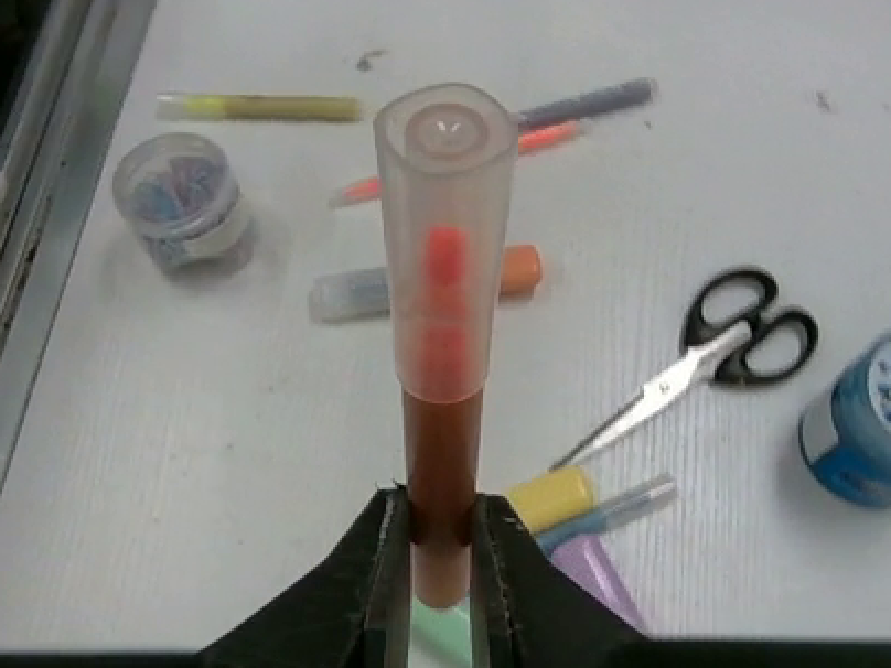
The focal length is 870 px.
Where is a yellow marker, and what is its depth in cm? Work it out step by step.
Pixel: (175, 106)
Opposite edges: (157, 106), (360, 106)
Size in pixels = 360 − 157 = 203 px
Actual size ≈ 12.1 cm
Distance = focal length × actual size / size in pixels = 870 × 12.1 / 203 = 51.9 cm
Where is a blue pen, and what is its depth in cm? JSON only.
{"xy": [651, 494], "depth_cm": 41.1}
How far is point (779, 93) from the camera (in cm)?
51.1
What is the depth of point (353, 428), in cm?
43.2
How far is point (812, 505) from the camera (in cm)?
41.5
